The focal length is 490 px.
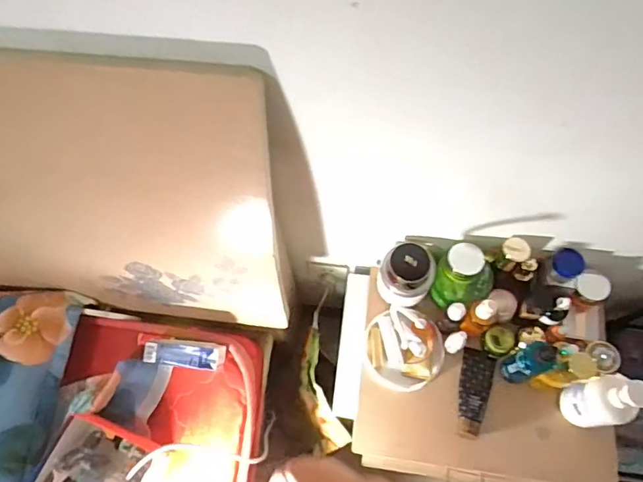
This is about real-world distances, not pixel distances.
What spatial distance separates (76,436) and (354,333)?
0.510m

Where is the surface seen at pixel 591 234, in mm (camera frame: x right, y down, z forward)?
(440, -10, 802)

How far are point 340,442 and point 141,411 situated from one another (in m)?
0.365

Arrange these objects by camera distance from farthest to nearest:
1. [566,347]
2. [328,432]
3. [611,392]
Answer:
[328,432], [566,347], [611,392]

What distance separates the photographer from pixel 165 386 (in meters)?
0.891

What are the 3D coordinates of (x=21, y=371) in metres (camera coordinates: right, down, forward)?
(-0.498, 0.216, 0.816)

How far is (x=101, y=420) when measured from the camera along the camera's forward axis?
0.843m

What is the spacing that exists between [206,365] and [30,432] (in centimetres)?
28.7

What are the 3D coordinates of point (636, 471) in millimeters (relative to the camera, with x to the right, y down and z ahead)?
(543, 398, 849)

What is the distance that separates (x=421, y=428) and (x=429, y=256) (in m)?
0.363

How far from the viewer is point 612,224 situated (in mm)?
794

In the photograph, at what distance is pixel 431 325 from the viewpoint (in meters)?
0.921

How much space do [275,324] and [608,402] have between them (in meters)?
0.553

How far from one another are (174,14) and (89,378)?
65.6 centimetres

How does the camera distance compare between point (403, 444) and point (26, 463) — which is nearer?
point (26, 463)

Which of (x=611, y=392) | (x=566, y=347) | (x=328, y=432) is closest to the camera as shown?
(x=611, y=392)

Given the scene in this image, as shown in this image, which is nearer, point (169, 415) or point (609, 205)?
point (609, 205)

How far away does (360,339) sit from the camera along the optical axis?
93.7cm

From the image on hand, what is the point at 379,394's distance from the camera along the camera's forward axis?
1028 mm

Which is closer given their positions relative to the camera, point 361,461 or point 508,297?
point 508,297

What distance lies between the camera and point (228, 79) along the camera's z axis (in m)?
0.538

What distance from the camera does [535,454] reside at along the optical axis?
0.882 m

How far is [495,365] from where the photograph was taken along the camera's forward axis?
0.895 meters
